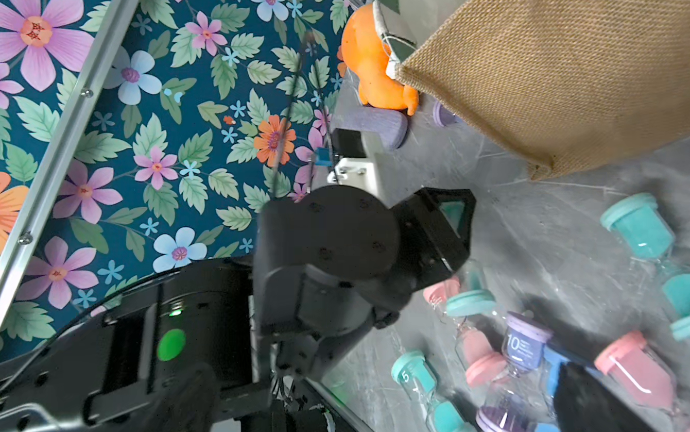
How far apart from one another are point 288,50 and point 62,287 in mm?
557

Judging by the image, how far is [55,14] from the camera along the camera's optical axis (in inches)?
20.72

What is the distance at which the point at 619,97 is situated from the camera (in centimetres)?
22.9

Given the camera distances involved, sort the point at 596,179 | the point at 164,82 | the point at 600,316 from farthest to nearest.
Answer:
the point at 164,82 > the point at 596,179 > the point at 600,316

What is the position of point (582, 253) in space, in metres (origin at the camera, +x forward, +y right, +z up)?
(0.319, 0.230, -0.034)

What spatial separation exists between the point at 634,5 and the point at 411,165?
0.347 meters

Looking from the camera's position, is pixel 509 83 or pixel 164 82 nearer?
pixel 509 83

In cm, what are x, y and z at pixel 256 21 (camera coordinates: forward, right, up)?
(68.3, -17.5, 36.5)

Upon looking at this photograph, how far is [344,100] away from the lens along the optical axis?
70.9 centimetres

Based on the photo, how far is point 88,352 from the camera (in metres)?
0.203

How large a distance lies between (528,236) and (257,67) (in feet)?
1.937

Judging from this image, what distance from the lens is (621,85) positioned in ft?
0.727

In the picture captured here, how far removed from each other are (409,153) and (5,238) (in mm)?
593

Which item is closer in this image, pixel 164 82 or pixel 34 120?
pixel 34 120

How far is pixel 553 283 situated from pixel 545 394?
95mm

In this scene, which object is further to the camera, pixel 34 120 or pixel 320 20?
pixel 320 20

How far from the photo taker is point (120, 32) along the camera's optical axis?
0.545m

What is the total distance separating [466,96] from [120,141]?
575 millimetres

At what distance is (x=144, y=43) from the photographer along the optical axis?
591 mm

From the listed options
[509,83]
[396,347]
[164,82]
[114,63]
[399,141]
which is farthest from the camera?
[164,82]

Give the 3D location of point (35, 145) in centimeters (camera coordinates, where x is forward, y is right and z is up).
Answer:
(53.9, -44.9, 10.0)

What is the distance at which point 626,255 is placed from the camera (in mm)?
291

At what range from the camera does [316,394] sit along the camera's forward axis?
554mm
